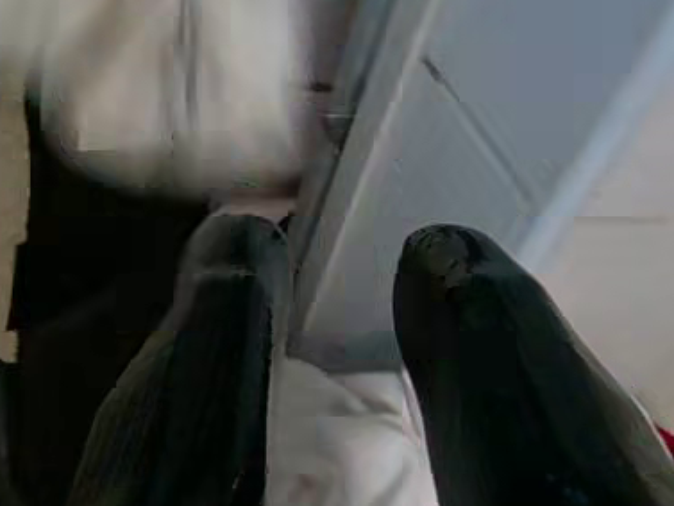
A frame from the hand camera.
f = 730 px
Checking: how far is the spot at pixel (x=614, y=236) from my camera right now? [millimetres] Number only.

290

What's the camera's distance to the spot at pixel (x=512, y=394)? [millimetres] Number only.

69

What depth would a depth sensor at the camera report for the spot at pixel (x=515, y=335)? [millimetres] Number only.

73

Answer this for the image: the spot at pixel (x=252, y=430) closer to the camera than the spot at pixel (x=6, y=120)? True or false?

true

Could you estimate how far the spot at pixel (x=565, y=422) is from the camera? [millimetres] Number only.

65

